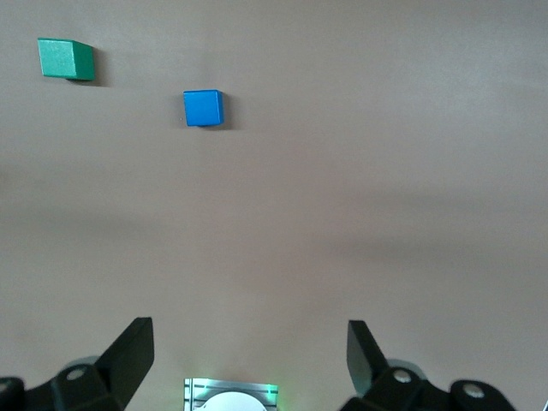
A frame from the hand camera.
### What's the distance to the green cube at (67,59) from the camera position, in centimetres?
46.1 centimetres.

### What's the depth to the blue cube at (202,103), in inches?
18.9 inches.

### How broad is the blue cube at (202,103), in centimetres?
5.5 centimetres.

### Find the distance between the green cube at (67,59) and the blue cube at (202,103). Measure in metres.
0.196 metres.

